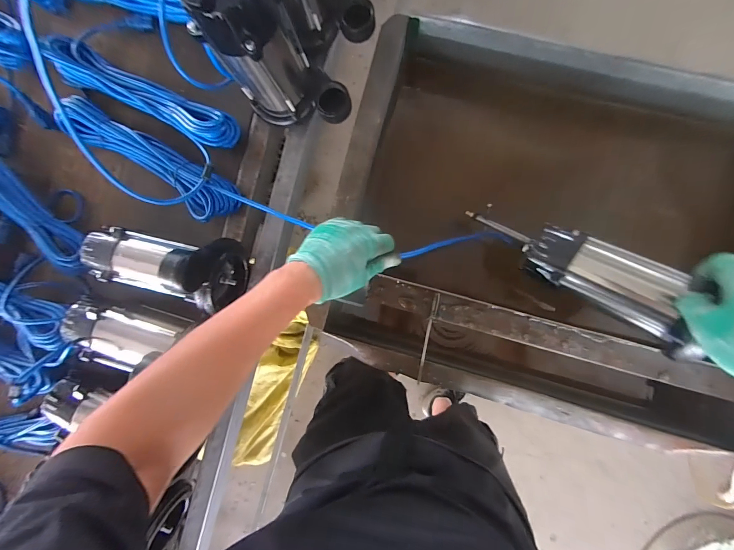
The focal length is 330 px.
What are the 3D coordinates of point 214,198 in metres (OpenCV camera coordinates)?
(-0.246, -0.123, 0.524)

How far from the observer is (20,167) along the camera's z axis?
0.547m

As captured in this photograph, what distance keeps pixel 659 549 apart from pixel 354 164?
5.838 feet

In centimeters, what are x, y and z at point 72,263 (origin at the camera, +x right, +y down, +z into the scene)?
(-47.8, -1.9, 52.7)

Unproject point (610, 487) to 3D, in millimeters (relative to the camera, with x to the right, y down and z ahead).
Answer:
(908, 794, 1213)

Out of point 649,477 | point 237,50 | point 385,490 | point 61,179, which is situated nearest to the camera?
point 385,490

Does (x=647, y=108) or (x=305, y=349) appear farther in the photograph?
(x=305, y=349)

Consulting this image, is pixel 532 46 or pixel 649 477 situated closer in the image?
pixel 532 46

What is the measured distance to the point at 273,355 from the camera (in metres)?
1.227

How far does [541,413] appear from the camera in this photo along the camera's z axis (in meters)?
0.529

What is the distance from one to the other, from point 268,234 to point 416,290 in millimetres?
269

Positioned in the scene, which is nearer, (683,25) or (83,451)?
(83,451)

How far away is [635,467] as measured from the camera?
1.184 m

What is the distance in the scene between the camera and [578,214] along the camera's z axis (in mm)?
703

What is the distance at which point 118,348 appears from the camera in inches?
21.77

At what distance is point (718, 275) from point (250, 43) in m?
0.548

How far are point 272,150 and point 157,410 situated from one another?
43.7 cm

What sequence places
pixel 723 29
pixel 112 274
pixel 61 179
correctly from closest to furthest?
pixel 112 274, pixel 61 179, pixel 723 29

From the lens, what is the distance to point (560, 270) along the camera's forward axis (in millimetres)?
478

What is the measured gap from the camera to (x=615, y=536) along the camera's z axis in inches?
48.43

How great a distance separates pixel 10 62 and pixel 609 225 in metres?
1.133

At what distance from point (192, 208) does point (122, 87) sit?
23.4 centimetres

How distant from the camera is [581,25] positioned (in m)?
1.465
